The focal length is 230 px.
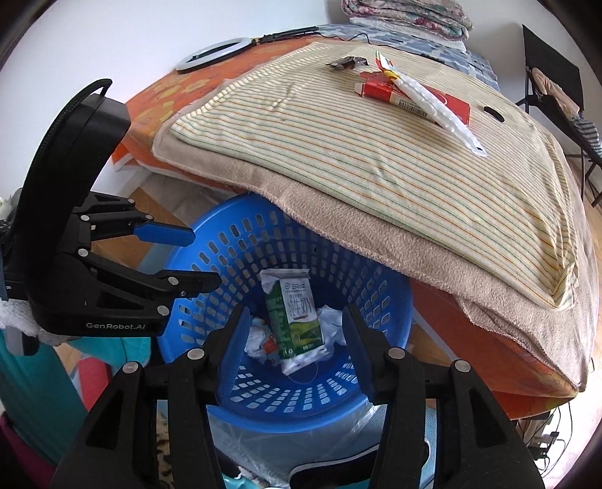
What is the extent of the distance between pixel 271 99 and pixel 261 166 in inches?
5.02

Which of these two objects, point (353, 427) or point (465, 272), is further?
point (353, 427)

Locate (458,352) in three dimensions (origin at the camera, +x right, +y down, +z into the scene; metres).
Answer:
(0.220, 0.139, 0.233)

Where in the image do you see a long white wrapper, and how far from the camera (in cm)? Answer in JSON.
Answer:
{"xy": [437, 109], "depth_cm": 17.4}

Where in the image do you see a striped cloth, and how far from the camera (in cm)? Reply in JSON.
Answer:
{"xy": [358, 151], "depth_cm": 18.9}

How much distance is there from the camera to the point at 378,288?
248 mm

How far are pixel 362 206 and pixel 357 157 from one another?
0.182 feet

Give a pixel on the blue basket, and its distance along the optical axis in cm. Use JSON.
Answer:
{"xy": [380, 309], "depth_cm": 23.9}

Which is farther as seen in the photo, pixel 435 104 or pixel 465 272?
pixel 435 104

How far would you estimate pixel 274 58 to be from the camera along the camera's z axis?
0.39 m

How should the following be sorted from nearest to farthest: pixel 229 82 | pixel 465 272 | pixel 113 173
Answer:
pixel 465 272 < pixel 229 82 < pixel 113 173

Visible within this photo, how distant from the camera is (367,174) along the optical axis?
17.6 centimetres

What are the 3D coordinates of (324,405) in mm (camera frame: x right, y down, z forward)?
(25, 133, 164)

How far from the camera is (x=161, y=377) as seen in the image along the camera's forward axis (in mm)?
65

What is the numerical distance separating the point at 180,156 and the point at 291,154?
14.1 centimetres

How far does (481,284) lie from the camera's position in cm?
12.6

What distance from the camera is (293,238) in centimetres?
32.9

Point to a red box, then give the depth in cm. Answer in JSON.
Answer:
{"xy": [387, 91], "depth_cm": 20.9}

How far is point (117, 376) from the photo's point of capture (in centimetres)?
5.5

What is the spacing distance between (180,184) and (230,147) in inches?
22.37

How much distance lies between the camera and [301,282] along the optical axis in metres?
0.35

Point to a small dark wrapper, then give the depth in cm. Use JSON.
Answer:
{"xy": [346, 62], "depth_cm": 27.6}
